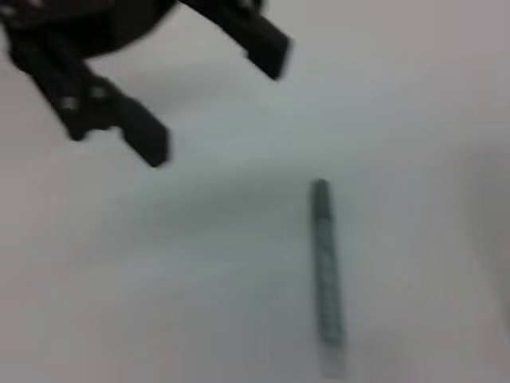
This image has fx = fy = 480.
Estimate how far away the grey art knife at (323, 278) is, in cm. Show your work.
Physical span ≈ 1.4 cm
Edges: (316, 279), (338, 278)
Apparent span = sqrt((338 - 316)^2 + (279 - 278)^2) = 22 px
Depth = focal length * physical span / apparent span = 480 * 1.4 / 22 = 30.5 cm
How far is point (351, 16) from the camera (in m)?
0.477
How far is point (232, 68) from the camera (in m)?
0.431
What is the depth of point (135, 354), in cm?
27.3
